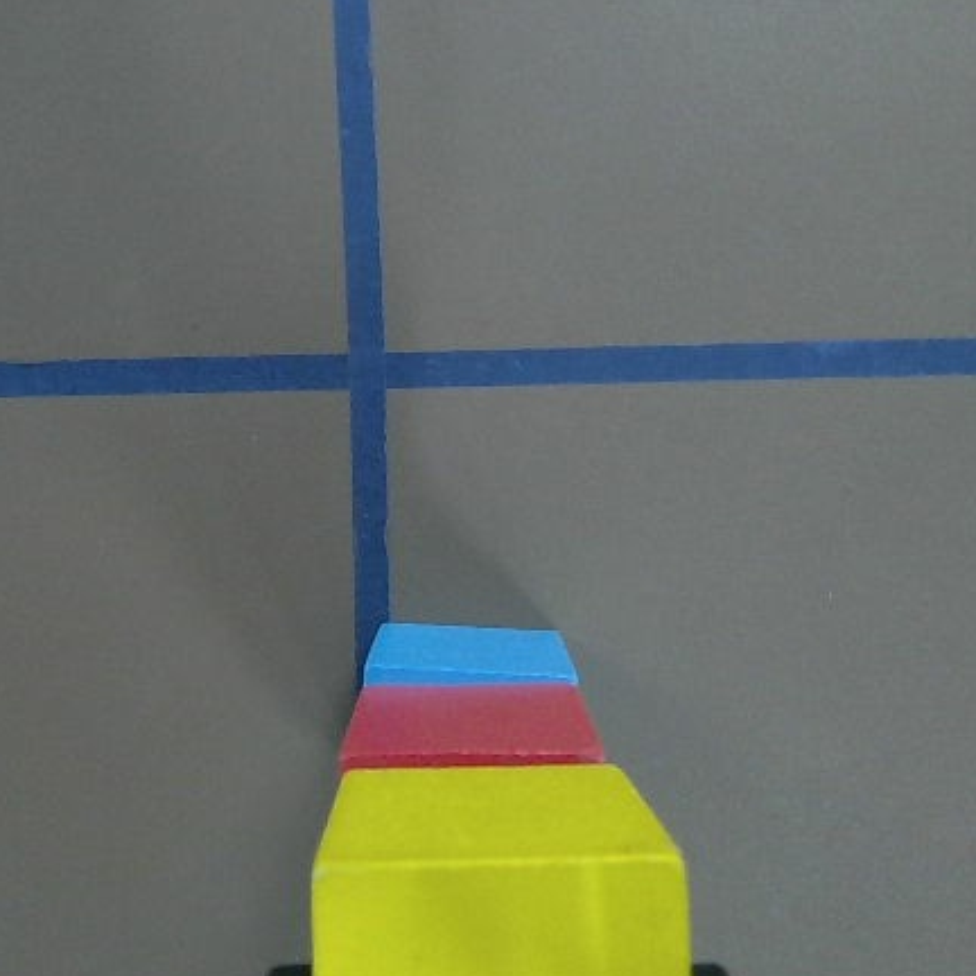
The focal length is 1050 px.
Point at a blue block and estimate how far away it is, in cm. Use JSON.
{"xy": [410, 651], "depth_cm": 26.4}
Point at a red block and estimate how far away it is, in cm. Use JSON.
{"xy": [405, 724], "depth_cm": 21.9}
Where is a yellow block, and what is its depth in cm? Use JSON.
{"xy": [459, 877], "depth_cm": 14.2}
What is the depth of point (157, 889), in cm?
30.3
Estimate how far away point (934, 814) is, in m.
0.292
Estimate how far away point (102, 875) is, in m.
0.303
